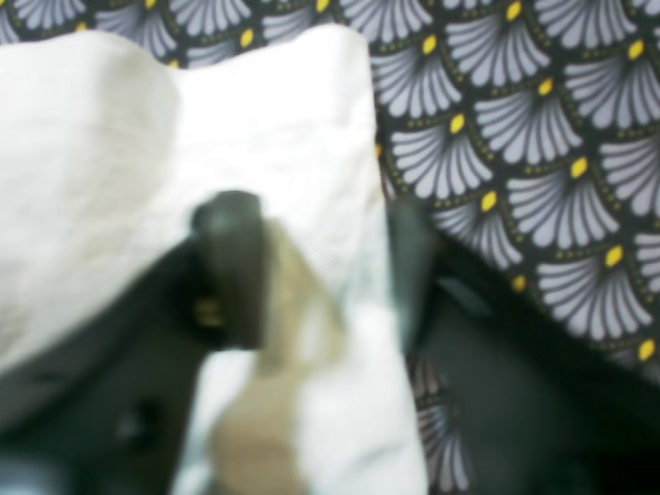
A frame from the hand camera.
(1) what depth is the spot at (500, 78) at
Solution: 11.6 cm
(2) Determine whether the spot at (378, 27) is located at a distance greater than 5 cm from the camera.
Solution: yep
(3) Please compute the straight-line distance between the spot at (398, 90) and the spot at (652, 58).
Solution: 7.6 cm
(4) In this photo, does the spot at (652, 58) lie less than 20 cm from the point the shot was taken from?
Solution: yep
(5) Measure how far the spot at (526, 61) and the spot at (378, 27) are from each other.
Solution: 4.7 cm
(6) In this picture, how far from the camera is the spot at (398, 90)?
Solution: 11.9 cm
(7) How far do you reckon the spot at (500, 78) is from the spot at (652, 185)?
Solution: 5.4 cm
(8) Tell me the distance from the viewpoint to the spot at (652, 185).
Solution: 10.9 cm
